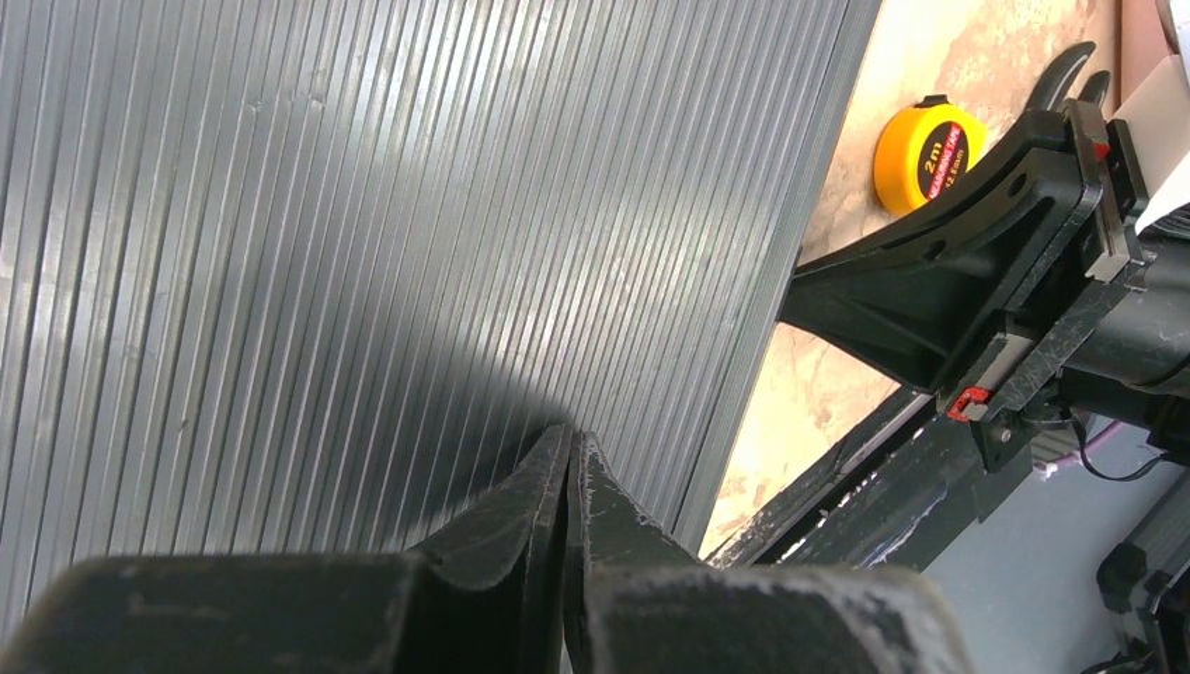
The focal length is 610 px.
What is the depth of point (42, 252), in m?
0.096
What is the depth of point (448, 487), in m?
0.139
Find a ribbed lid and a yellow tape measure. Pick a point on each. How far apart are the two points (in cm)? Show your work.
Ribbed lid: at (352, 211), depth ≈ 11.5 cm
Yellow tape measure: at (922, 152), depth ≈ 29.7 cm
Offset across the image ≈ 21.7 cm
Depth offset = 29.7 − 11.5 = 18.2 cm
Straight-line distance = √(offset across the image² + depth offset²) = √(21.7² + 18.2²) = 28.3 cm
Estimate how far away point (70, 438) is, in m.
0.104
